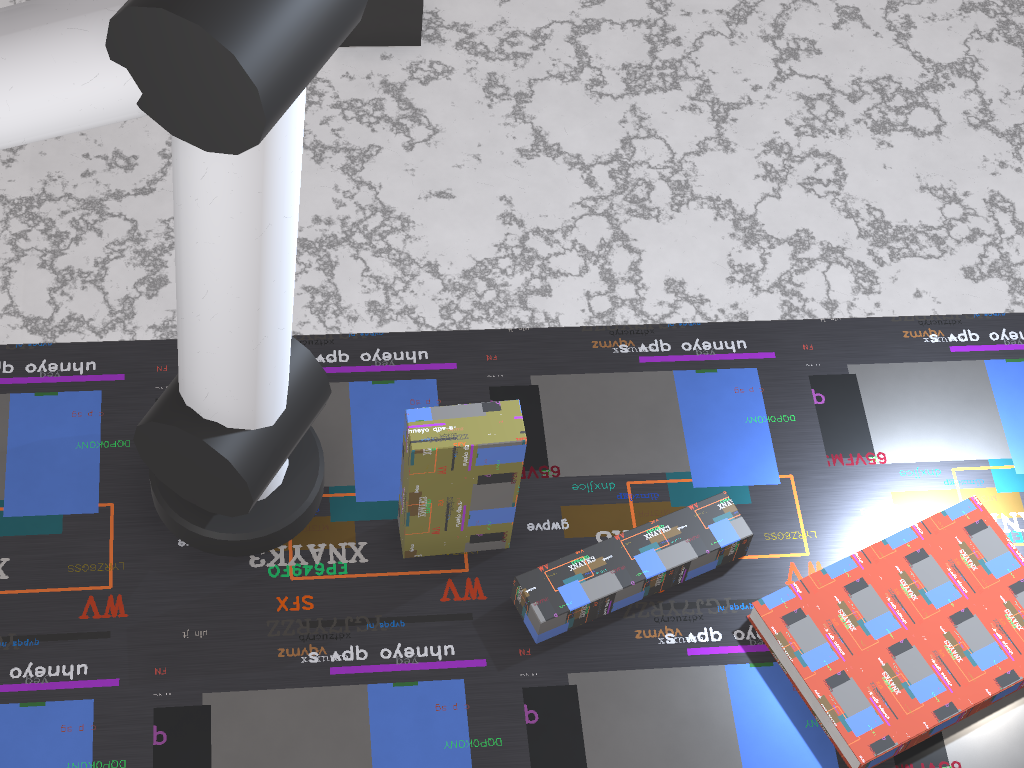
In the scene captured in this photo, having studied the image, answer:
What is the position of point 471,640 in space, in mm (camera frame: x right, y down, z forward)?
(-33, 207, 1539)

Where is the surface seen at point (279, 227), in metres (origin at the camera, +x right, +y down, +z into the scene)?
(-0.154, -0.104, 1.262)

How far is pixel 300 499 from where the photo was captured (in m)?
1.56

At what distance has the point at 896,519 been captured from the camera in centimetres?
163.7

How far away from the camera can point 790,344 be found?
68.23 inches

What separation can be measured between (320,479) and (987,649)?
0.56m

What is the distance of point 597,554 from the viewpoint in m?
1.55

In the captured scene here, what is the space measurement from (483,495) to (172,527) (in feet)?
0.86

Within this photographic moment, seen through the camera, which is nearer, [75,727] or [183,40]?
[183,40]

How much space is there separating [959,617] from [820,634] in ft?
0.39

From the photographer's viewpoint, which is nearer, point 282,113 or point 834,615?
point 282,113

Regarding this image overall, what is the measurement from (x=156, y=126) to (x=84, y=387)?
1.14 meters

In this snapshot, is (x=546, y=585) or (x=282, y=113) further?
(x=546, y=585)

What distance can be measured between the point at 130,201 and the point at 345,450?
3.671 ft

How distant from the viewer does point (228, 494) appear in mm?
1486

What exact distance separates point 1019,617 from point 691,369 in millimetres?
358

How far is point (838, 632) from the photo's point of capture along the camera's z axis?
1.54 meters

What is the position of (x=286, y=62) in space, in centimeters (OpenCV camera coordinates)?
(-13.0, -18.5, 109.8)

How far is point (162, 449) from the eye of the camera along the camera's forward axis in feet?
4.86

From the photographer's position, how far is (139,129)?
106.61 inches

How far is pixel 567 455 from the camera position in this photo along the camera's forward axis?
5.400 ft
